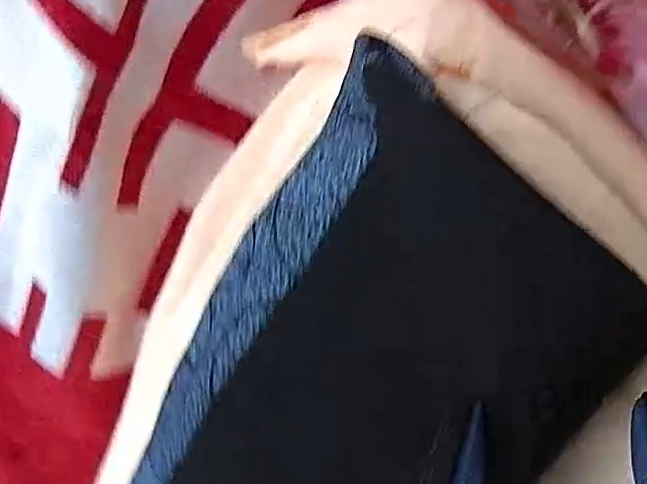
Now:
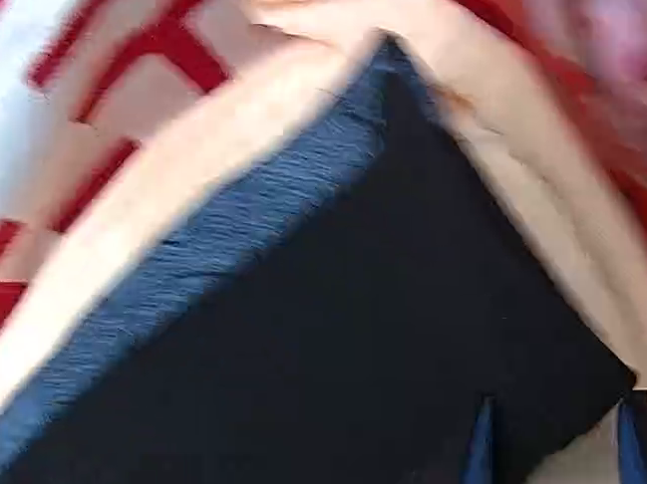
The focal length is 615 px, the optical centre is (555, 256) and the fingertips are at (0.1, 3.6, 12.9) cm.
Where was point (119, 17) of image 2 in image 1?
[127, 103]
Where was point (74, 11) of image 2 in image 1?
[83, 112]
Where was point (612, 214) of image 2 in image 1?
[612, 133]
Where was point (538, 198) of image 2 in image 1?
[544, 140]
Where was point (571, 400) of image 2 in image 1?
[611, 338]
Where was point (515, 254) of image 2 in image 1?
[530, 203]
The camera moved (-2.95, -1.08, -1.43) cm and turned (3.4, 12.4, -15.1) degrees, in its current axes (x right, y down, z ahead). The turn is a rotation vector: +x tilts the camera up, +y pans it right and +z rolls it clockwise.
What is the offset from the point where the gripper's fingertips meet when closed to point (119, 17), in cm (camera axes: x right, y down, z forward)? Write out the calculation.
Match in image 1: (127, 103)
Lens distortion: too large to triangulate
Depth by eye ≈ 20.0 cm
Right of the camera ≈ -18.8 cm
Down from the camera ≈ -10.3 cm
From the fingertips = (right, down, depth) - fingertips = (-18.8, -10.3, 20.0) - (0.1, 3.6, 12.9) = (-18.9, -13.9, 7.1) cm
Between the fingers? no
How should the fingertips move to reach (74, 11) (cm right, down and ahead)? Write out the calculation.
Match in image 1: (83, 112)
Lens distortion: too large to triangulate
Depth by eye ≈ 18.2 cm
Right of the camera ≈ -20.1 cm
Down from the camera ≈ -10.2 cm
From the fingertips = (right, down, depth) - fingertips = (-20.1, -10.2, 18.2) - (0.1, 3.6, 12.9) = (-20.2, -13.8, 5.3) cm
Between the fingers? no
